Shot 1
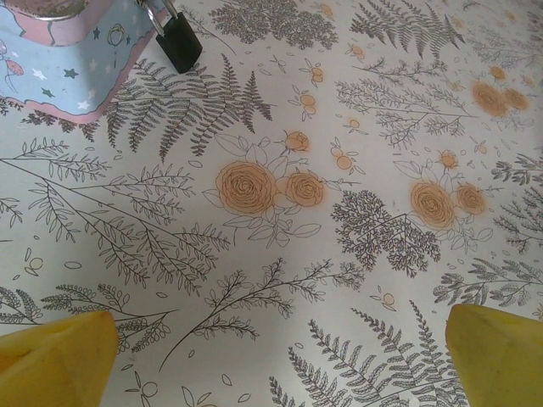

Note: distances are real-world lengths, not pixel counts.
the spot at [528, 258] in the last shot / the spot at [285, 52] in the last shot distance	26.2 centimeters.
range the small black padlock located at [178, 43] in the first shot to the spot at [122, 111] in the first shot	6.2 centimeters.
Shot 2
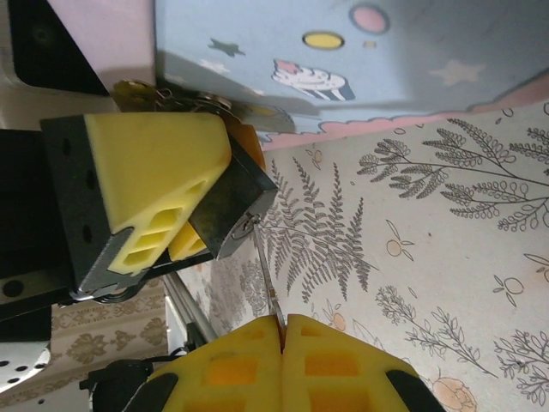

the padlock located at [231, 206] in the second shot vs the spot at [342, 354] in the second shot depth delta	2.9 centimeters.
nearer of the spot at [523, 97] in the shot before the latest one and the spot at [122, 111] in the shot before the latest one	The spot at [122, 111] in the shot before the latest one.
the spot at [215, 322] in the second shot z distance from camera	41.9 centimeters.
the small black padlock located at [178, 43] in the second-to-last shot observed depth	22.8 centimeters.
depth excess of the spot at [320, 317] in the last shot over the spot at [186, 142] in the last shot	12.6 centimeters.
